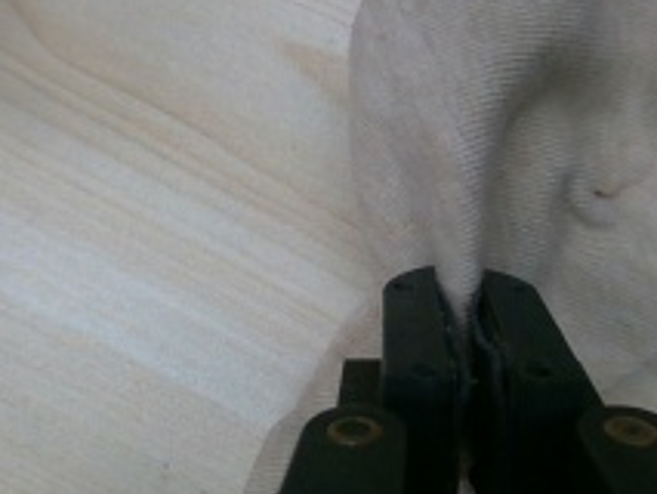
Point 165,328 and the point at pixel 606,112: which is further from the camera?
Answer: Of the two, point 165,328 and the point at pixel 606,112, the farther is point 165,328.
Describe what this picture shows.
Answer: A black gripper is pinching a fold of beige-grey fabric that lies on a pale wood-grain surface.
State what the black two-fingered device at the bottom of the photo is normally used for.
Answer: Gripping and holding objects
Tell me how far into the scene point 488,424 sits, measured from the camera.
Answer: From the lens, point 488,424 is about 8.3 cm away.
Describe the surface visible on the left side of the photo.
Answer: It is a light-coloured surface with a wood-grain pattern.
